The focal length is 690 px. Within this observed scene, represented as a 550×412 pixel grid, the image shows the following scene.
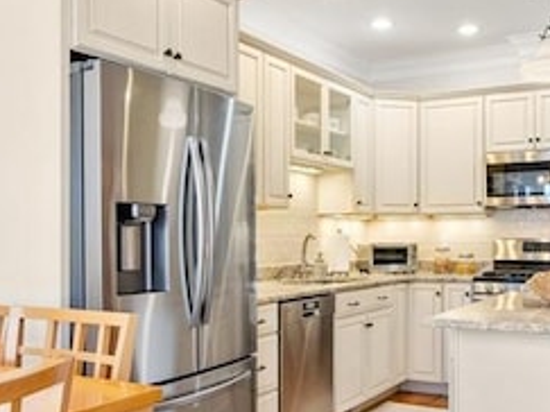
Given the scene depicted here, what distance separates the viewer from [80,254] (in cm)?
237

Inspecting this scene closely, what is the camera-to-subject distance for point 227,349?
2829 millimetres

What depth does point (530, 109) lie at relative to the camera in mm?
5090

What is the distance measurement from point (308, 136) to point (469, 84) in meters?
1.81

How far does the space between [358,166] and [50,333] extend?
11.9 feet

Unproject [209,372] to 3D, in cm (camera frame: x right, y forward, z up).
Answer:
(-25, 272, -65)

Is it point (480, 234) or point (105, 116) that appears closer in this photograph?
point (105, 116)

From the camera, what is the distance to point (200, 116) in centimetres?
274

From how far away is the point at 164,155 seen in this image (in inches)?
101

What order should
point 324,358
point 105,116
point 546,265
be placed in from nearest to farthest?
point 105,116
point 324,358
point 546,265

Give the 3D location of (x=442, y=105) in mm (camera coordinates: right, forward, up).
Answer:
(1368, 5446, 812)

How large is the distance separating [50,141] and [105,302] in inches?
22.2

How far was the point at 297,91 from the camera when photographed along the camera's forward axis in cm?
458

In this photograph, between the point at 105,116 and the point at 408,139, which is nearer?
the point at 105,116

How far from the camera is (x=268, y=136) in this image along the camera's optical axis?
418 cm

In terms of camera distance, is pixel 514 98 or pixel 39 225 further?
pixel 514 98

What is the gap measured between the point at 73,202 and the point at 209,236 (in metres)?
0.57

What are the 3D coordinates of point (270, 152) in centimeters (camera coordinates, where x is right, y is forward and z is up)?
(-1, 420, 32)

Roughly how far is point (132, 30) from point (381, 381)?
10.0 ft

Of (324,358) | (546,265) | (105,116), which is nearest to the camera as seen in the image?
(105,116)

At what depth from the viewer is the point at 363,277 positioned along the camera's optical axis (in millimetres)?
4959

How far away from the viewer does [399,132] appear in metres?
5.55

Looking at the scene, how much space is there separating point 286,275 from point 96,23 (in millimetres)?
2769
